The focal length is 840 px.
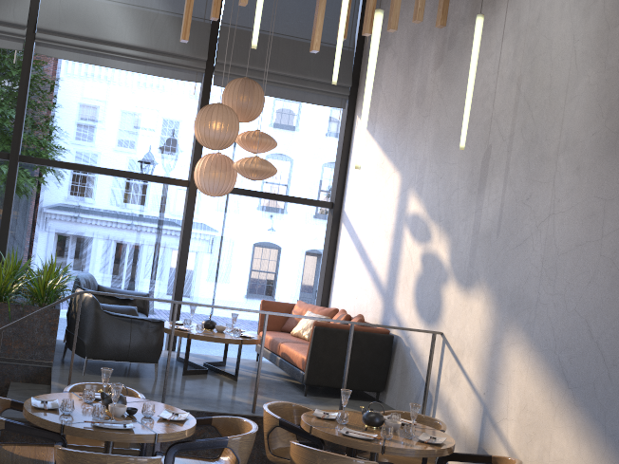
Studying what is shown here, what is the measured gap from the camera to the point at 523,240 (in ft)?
21.1

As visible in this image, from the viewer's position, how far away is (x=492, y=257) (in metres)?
6.82

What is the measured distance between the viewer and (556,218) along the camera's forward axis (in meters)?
6.05

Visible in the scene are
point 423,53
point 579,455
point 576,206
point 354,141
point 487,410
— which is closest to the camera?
point 579,455

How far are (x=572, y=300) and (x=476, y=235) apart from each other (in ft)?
4.91

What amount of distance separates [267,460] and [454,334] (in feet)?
6.25

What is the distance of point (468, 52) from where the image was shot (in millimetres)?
7737

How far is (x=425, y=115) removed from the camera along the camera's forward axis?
8.44 meters

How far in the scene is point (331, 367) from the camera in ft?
26.7

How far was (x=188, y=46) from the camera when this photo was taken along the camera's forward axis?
387 inches

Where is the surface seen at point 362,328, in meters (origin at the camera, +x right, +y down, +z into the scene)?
(0.51, 0.94, 8.21)

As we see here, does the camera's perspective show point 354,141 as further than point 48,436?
Yes

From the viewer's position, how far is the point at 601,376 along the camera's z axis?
5343mm

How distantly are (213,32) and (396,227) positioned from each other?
3.30 m

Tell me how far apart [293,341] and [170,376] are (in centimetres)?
161

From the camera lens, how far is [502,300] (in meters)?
6.57

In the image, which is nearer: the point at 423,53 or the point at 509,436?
the point at 509,436

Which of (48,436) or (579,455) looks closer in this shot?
(48,436)

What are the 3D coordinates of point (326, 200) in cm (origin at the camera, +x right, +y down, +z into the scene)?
(20, -39, 1062)

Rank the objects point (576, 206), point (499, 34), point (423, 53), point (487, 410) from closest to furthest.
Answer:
point (576, 206)
point (487, 410)
point (499, 34)
point (423, 53)

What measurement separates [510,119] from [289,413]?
292 cm

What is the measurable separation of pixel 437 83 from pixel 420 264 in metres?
1.76

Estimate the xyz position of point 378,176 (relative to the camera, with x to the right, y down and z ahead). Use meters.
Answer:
(0.76, -0.62, 9.43)
